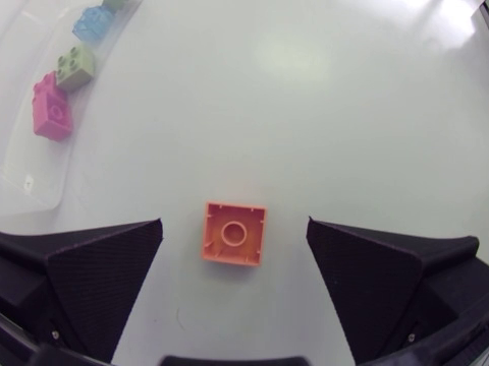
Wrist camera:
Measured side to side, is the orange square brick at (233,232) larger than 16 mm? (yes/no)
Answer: Yes
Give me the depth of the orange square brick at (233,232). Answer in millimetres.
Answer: 120 mm
